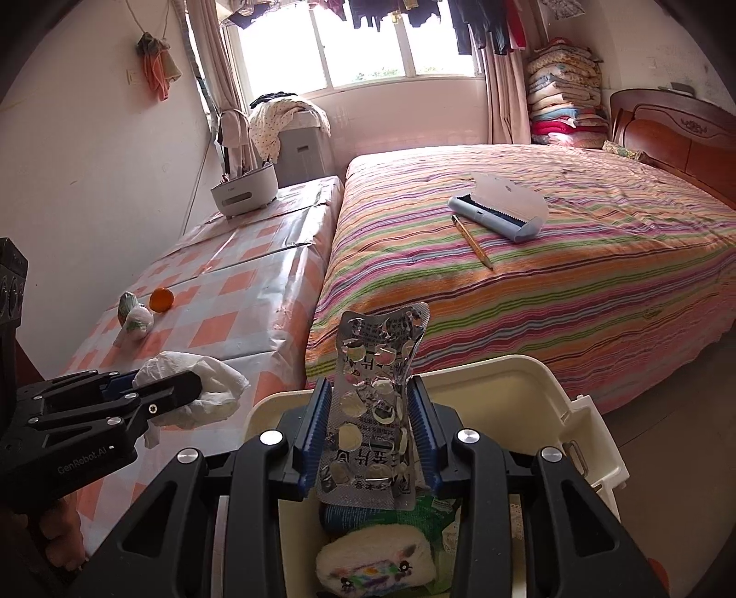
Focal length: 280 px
The cream trash bin near (528,372) closer than the empty silver pill blister pack near (372,405)?
nope

Report the depth value at the tissue near (207,387). I need it in m. Answer in a sentence.
Its depth is about 0.139 metres.

Is it the case that the spot at pixel (365,491) lies farther from the camera than the spot at pixel (143,211)?
nope

How far off is the spot at pixel (492,101) from whoever took this picture in m? Tell me briefly.
Roughly 1.873 metres.

Along the viewing direction, how far away is the spot at pixel (562,315) in m? Tell me briefly.
About 0.278 metres.

Could you estimate how far the spot at pixel (400,156) is from the camera in m? Tell me briefly.
Close to 1.060 metres.

Work out how far the empty silver pill blister pack near (372,405) is from the tissue near (207,387). I need it in m. Tell me briefly.
Looks like 0.097 metres.

